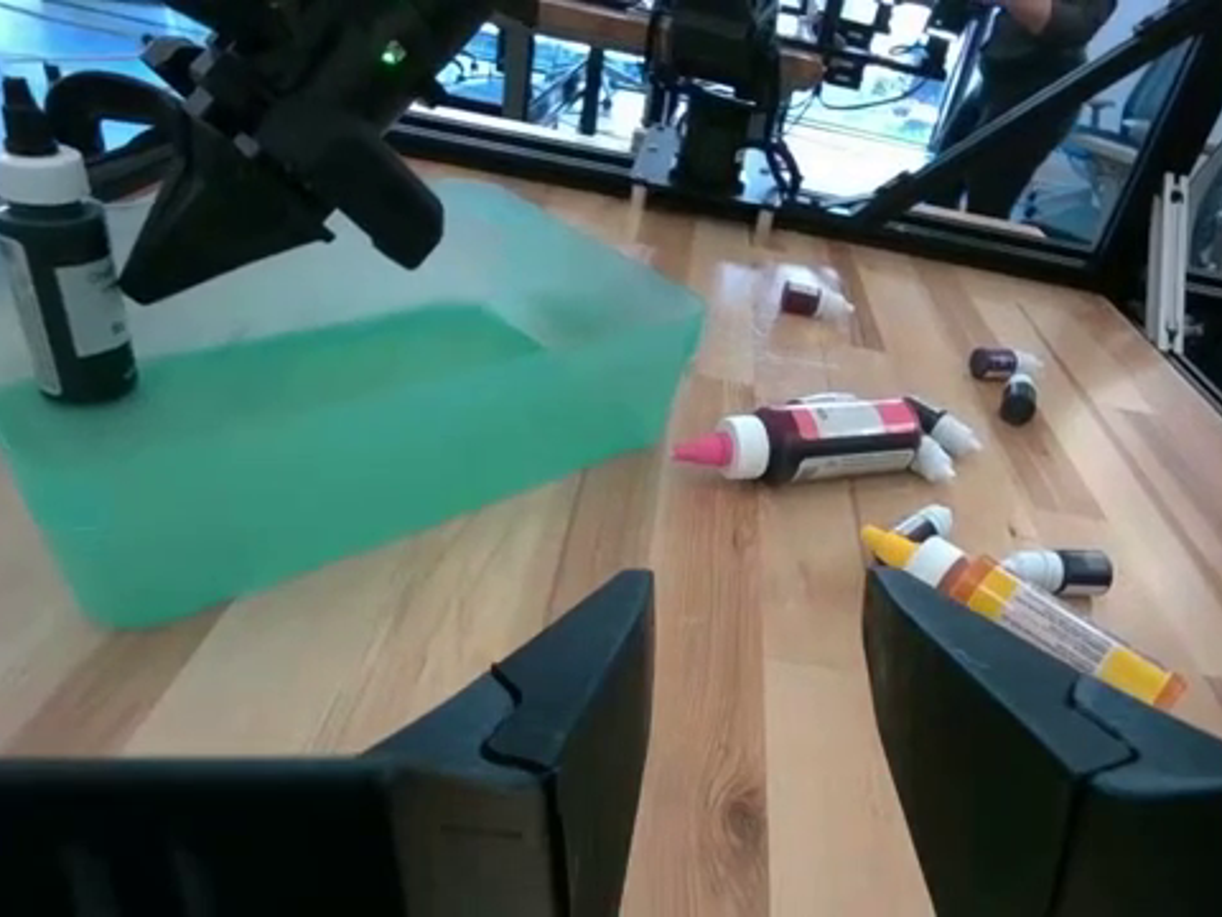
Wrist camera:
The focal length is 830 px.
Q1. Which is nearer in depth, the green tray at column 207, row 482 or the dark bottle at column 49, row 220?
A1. The green tray.

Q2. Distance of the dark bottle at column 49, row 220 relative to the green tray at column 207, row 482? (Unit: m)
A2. 0.146 m.

